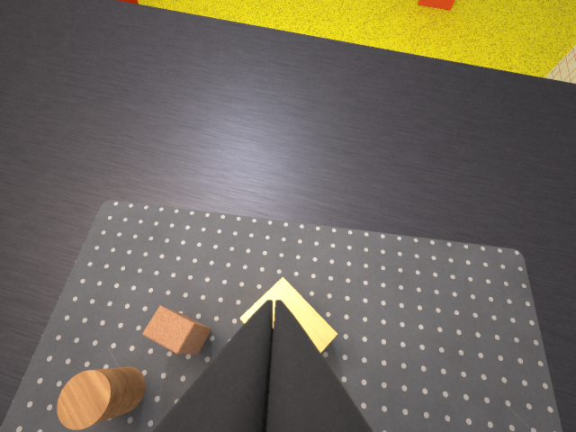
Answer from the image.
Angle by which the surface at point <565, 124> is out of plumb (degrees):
90
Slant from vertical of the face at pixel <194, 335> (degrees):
0
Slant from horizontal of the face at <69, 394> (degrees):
0
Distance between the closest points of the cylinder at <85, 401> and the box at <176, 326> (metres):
0.03
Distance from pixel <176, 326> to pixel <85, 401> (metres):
0.07
